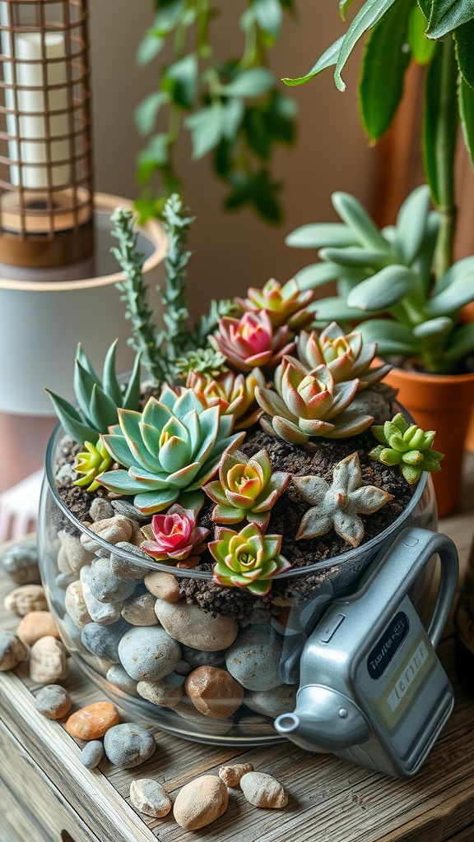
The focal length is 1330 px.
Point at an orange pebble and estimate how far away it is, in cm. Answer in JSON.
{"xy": [93, 721], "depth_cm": 89.8}
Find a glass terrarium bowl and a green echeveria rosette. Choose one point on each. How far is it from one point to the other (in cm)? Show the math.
Glass terrarium bowl: pixel (190, 638), depth ≈ 80.8 cm
Green echeveria rosette: pixel (167, 450), depth ≈ 82.7 cm
Gap across the image ≈ 11.5 cm
Depth gap = 82.7 - 80.8 = 1.9 cm
Straight-line distance = sqrt(gap across the image^2 + depth gap^2) = sqrt(11.5^2 + 1.9^2) = 11.7 cm
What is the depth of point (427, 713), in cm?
87.4
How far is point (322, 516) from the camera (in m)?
0.824
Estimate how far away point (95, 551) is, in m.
0.830
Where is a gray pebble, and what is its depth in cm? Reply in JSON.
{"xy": [255, 659], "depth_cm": 81.1}
